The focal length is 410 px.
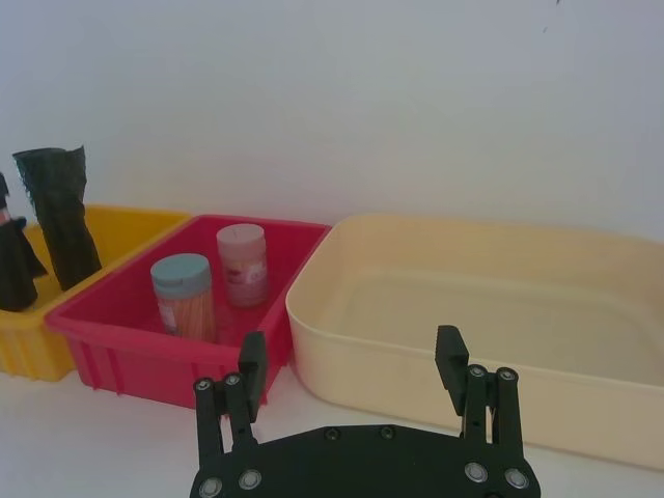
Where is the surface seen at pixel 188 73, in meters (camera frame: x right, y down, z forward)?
(-0.184, -0.222, 0.512)

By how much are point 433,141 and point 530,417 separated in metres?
0.307

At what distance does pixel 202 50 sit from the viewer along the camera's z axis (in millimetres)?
492

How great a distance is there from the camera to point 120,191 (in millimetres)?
619

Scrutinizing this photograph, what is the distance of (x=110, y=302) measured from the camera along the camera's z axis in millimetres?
360

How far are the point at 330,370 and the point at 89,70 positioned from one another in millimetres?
512

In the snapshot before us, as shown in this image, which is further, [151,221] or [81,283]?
[151,221]

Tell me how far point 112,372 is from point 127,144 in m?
0.379

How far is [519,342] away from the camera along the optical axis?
1.253 ft

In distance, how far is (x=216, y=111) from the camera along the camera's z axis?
0.529 m

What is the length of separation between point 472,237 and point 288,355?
248 mm

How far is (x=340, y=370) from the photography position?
0.296m

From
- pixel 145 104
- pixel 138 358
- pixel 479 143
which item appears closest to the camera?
pixel 138 358

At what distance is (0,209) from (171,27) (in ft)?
0.950

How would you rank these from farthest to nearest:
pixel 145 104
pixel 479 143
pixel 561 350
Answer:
pixel 145 104, pixel 479 143, pixel 561 350

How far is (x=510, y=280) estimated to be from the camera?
0.460m

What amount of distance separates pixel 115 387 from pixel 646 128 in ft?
1.774

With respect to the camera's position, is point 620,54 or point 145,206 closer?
point 620,54

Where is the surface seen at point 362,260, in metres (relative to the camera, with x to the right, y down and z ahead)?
(0.035, 0.014, 0.497)

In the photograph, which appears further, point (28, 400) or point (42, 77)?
point (42, 77)

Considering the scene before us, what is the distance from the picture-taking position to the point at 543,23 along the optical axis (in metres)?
0.385

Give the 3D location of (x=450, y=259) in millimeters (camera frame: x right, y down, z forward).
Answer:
(137, 13, 479)

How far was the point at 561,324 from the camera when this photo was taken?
0.397 m
